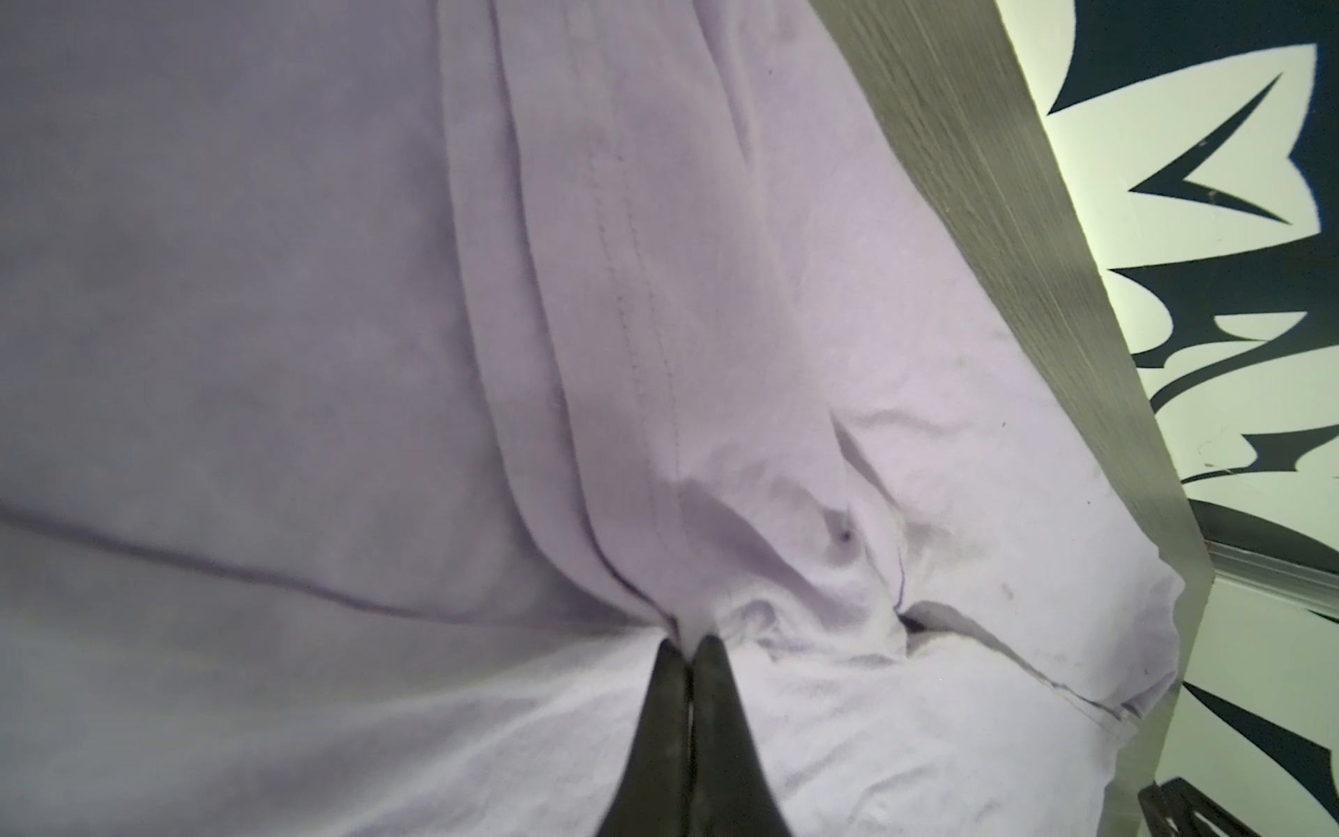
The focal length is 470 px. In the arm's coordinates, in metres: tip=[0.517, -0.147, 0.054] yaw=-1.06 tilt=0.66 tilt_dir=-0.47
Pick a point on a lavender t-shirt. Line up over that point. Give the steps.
Lavender t-shirt: at (290, 290)
Going straight down, the gripper lands at: (617, 605)
Offset right in the image: about -0.059 m
Offset up in the image: about 0.069 m
Image right, in the arm's axes = (cos(yaw), sin(yaw)) = (cos(-1.06), sin(-1.06)) = (0.489, -0.872)
Image up, in the arm's axes = (-sin(yaw), cos(yaw)) = (0.872, 0.489)
Move = offset right * image right + offset up * image up = -0.059 * (0.489, -0.872) + 0.069 * (0.872, 0.489) = (0.031, 0.085) m
Goal = tip + move = (0.517, -0.147) + (0.031, 0.085) = (0.548, -0.062) m
Length of the move = sqrt(0.031^2 + 0.085^2) = 0.090 m
Lined up before the move (within 0.02 m)? 0.090 >= 0.02, so no
